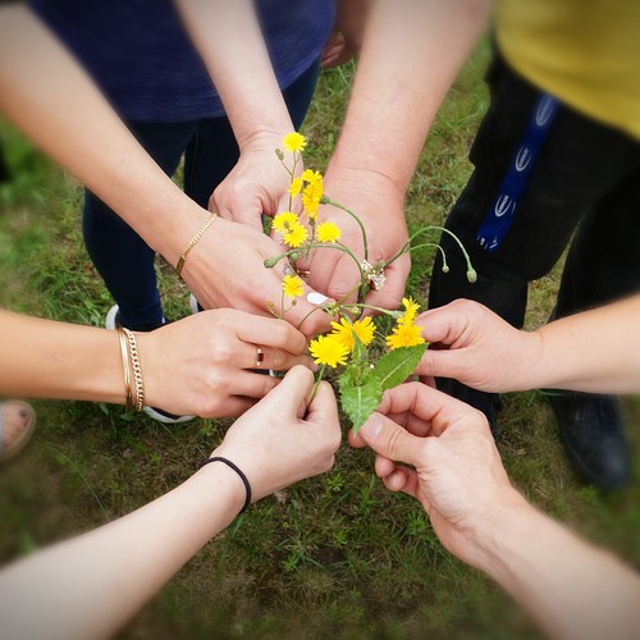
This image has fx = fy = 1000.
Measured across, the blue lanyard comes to 0.9 inches.
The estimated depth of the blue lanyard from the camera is 42.9 inches.
